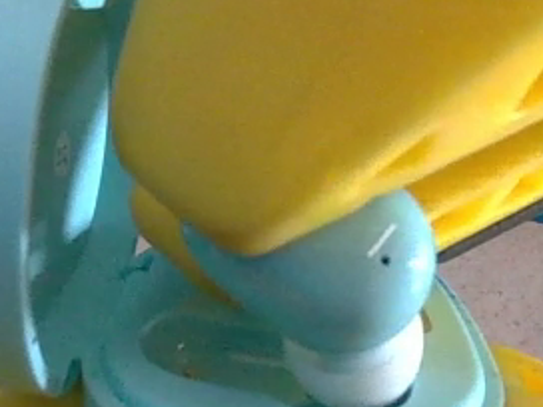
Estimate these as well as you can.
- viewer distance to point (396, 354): 6.2 cm
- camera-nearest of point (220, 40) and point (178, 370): point (220, 40)
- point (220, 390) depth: 6.4 cm
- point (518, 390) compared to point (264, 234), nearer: point (264, 234)
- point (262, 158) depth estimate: 5.0 cm
